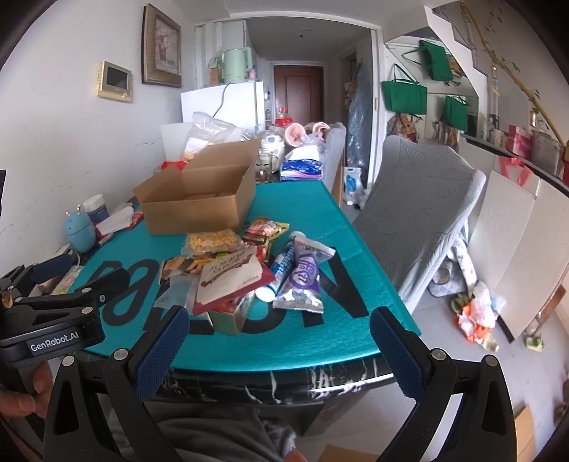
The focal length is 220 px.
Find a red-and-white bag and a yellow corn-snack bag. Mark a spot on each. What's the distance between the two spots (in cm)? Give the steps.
Red-and-white bag: at (231, 277), depth ≈ 23.5 cm
Yellow corn-snack bag: at (212, 241), depth ≈ 34.0 cm
Difference in the image plane ≈ 6.9 cm
Depth difference = 34.0 - 23.5 = 10.5 cm
Distance = √(difference in the image plane² + depth difference²) = √(6.9² + 10.5²) = 12.6 cm
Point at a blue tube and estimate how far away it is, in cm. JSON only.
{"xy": [283, 267], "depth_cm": 31.7}
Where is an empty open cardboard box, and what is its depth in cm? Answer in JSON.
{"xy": [199, 203], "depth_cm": 40.2}
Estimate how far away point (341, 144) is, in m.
0.78
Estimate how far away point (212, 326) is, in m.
0.26
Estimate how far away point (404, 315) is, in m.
0.24
